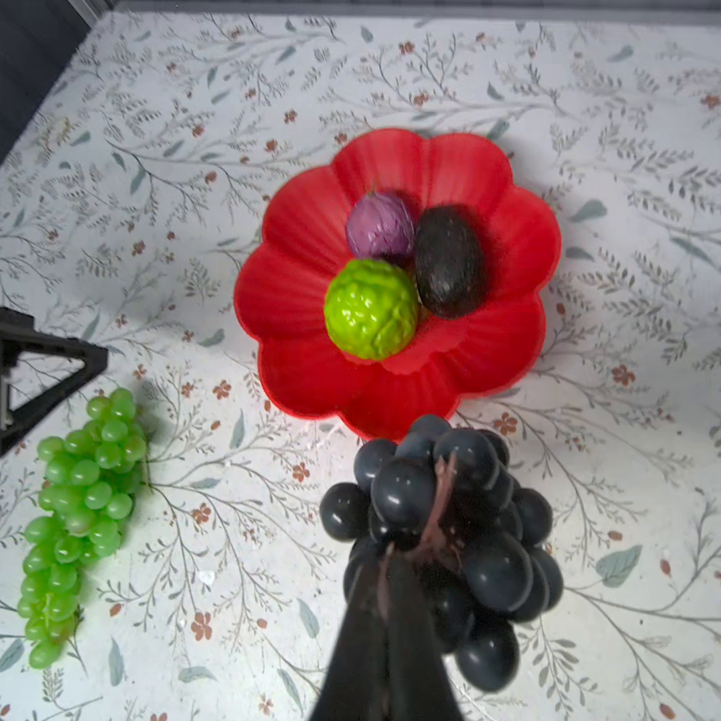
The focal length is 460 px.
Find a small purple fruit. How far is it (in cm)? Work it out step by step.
Position in the image: (378, 230)
Opposite edges: (345, 227), (414, 227)
Size in the image = 414 - 345 = 69 px
Actual size ≈ 5.6 cm
Distance from the camera = focal length × actual size / size in the image = 460 × 5.6 / 69 = 37.3 cm
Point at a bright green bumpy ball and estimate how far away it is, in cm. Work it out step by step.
Position in the image: (373, 309)
Opposite edges: (324, 302), (417, 317)
Size in the image = √((417 - 324)² + (317 - 302)²) = 94 px
Actual size ≈ 6.8 cm
Distance from the camera = focal length × actual size / size in the image = 460 × 6.8 / 94 = 33.3 cm
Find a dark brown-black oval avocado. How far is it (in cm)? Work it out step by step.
Position in the image: (449, 256)
Opposite edges: (443, 206), (454, 318)
Size in the image = √((454 - 443)² + (318 - 206)²) = 113 px
Actual size ≈ 8.2 cm
Distance from the camera = focal length × actual size / size in the image = 460 × 8.2 / 113 = 33.4 cm
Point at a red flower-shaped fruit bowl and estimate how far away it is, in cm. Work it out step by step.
Position in the image: (468, 357)
Opposite edges: (260, 348), (546, 205)
Size in the image = √((546 - 260)² + (348 - 205)²) = 320 px
Actual size ≈ 23.9 cm
Distance from the camera = focal length × actual size / size in the image = 460 × 23.9 / 320 = 34.4 cm
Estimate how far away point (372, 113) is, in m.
0.478
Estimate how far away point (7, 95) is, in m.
0.635
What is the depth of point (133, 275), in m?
0.475
